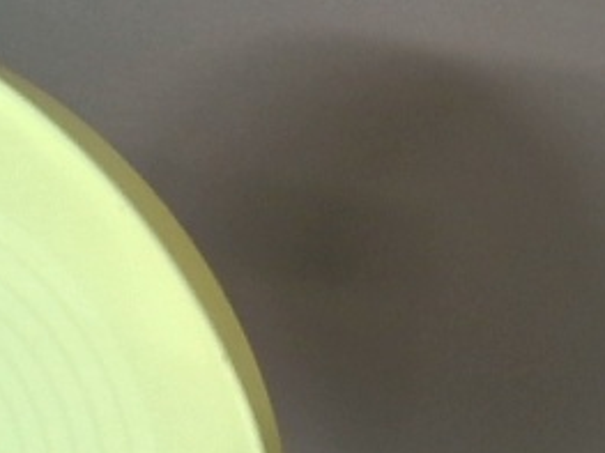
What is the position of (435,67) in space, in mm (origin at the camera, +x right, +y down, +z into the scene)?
(42, -50, 280)

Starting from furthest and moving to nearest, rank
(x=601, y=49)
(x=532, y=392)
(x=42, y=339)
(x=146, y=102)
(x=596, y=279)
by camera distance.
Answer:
(x=146, y=102), (x=532, y=392), (x=596, y=279), (x=601, y=49), (x=42, y=339)

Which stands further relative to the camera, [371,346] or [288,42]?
[371,346]

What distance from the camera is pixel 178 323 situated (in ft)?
0.523

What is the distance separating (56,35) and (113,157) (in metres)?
0.199

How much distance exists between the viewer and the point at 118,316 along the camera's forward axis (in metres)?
0.167

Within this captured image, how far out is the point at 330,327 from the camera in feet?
1.080

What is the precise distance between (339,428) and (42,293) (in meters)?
0.194

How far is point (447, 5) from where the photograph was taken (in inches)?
10.71

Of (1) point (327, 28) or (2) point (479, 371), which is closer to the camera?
(1) point (327, 28)

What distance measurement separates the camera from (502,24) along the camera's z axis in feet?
0.877

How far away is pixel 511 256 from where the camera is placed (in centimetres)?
29.2

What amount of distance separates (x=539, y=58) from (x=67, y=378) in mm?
168

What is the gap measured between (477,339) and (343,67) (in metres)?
0.104

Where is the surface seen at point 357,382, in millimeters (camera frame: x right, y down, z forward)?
(21, 58, 333)

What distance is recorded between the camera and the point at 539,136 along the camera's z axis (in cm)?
27.4

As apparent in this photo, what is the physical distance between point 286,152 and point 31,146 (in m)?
0.158

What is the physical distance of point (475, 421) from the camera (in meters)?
0.319

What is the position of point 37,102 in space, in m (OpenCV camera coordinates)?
(-0.043, -0.021, 0.149)

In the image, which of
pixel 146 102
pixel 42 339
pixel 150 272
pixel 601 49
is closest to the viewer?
pixel 150 272

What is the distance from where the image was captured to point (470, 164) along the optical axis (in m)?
0.286

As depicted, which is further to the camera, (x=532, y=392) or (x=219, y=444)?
(x=532, y=392)

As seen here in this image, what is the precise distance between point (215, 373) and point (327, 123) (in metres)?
0.157
